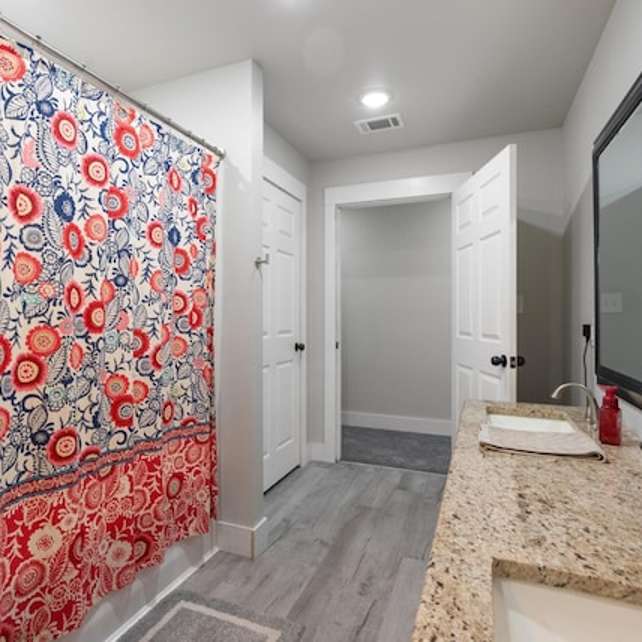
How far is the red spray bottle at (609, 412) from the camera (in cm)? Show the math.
Endpoints: (608, 385), (610, 445)
Actual span ≈ 17.5 cm
Span in pixels = sqrt((610 - 608)^2 + (445 - 385)^2) = 60 px
Focal length ≈ 440 px
Depth = focal length * actual span / span in pixels = 440 * 17.5 / 60 = 128.3 cm
